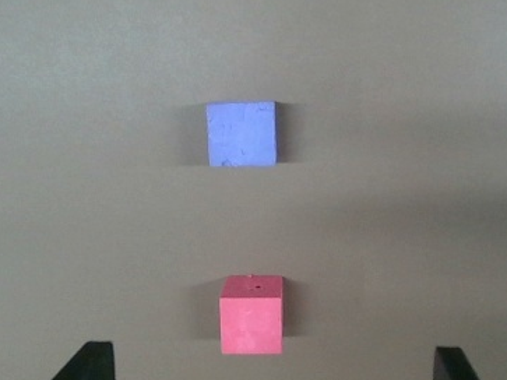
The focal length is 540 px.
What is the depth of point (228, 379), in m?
0.60
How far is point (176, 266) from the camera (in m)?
0.58
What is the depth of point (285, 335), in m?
0.59
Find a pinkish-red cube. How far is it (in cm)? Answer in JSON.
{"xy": [252, 315], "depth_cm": 52.6}
